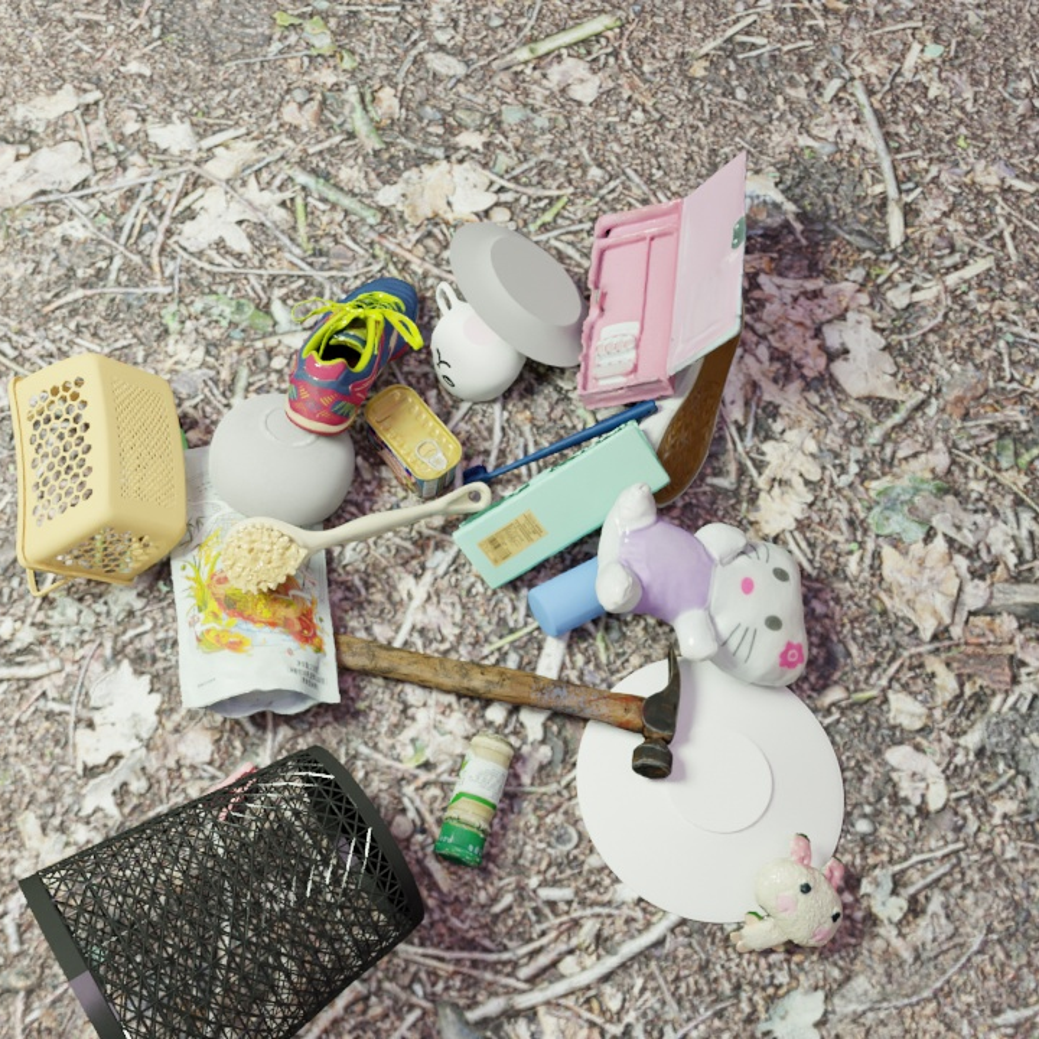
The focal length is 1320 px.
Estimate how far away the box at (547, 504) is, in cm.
115.7
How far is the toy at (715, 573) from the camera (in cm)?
113.8
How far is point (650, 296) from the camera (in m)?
1.20
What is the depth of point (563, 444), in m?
1.20
